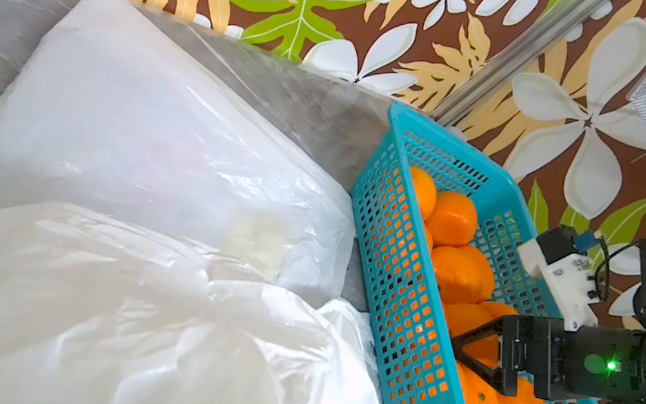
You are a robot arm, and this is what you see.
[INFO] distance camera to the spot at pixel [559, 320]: 41.9 cm
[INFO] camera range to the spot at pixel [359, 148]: 66.2 cm
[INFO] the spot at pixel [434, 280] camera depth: 41.4 cm
